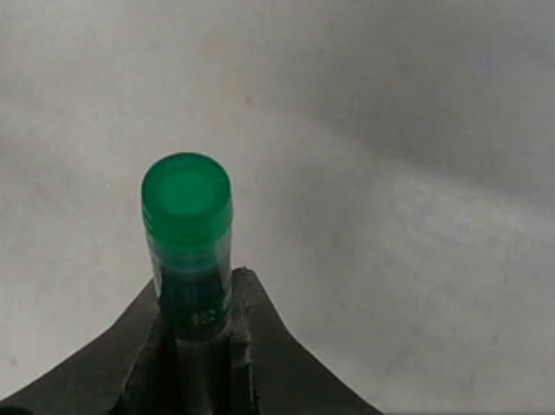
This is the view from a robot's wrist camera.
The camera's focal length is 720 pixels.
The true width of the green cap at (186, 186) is 1.1 centimeters.
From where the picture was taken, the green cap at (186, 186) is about 8.4 centimeters away.
